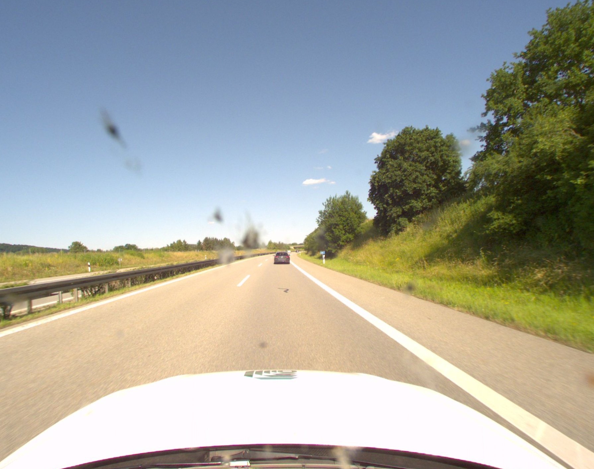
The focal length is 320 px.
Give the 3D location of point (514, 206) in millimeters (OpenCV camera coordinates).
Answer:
(8975, -1092, 14524)

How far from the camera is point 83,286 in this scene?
9653mm

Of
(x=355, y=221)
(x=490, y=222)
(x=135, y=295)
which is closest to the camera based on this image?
(x=135, y=295)

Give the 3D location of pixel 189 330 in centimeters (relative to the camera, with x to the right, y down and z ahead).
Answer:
(-208, 182, 591)

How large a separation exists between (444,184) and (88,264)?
1607 inches

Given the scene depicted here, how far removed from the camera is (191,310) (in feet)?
26.0

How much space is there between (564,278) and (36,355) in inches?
514

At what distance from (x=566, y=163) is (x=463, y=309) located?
27.1 ft

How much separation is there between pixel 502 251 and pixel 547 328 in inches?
371

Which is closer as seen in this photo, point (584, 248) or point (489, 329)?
point (489, 329)

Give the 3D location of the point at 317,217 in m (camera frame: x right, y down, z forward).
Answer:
(2.72, -2.50, 49.74)

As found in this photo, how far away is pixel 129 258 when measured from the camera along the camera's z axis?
50.6m

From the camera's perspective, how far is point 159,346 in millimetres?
5100

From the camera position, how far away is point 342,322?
6.68 meters

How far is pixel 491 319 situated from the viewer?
7.16m

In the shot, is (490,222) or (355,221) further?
(355,221)

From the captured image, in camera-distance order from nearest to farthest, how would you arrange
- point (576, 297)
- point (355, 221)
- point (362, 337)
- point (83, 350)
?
1. point (83, 350)
2. point (362, 337)
3. point (576, 297)
4. point (355, 221)

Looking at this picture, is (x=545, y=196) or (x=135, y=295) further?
(x=545, y=196)

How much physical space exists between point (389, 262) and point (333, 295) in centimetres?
1462

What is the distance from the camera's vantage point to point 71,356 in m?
4.31

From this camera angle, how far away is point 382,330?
6.11 metres

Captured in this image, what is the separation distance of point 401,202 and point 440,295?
22340mm

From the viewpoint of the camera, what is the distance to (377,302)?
30.4 feet
